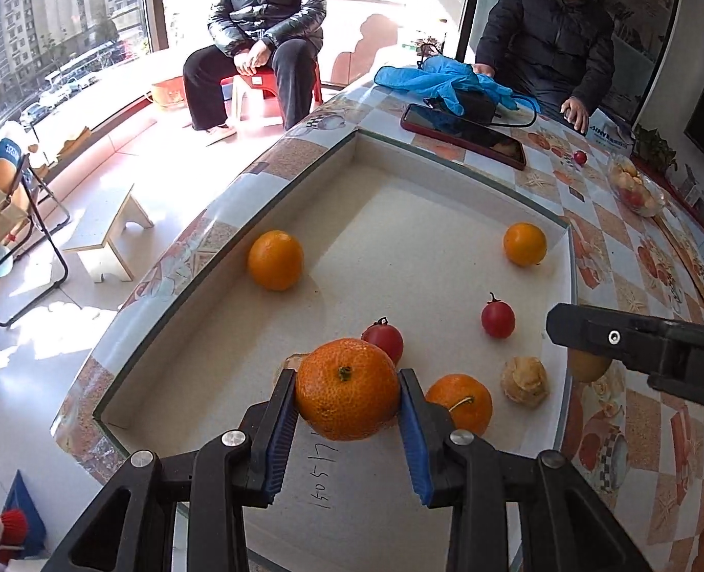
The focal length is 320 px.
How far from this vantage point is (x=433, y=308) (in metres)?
0.19

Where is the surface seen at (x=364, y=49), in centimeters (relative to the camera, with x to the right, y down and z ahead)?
(7.4, -129.2, 136.2)

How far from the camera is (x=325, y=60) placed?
4.876 ft

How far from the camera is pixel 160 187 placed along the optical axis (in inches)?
42.08

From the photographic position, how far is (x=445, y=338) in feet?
0.60

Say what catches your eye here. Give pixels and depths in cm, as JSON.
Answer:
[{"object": "dry husked fruit", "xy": [526, 381], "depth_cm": 15.0}, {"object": "white tray", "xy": [436, 176], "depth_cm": 25.4}, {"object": "large mandarin", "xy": [348, 386], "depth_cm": 9.7}]

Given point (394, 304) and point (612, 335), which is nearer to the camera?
point (612, 335)

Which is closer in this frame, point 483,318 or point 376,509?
point 376,509

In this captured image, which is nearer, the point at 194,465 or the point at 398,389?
the point at 194,465

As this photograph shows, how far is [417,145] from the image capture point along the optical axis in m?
0.32

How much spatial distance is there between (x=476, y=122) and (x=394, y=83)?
13.1cm

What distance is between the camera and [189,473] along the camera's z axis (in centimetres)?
6.3

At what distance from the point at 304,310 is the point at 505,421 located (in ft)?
0.45

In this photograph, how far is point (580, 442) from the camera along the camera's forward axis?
5.83 inches

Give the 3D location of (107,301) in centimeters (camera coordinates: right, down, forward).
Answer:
(-76.4, 3.8, 76.7)

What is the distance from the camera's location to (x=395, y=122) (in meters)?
0.35

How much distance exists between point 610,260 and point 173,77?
1.80 meters

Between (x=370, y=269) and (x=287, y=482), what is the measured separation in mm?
138
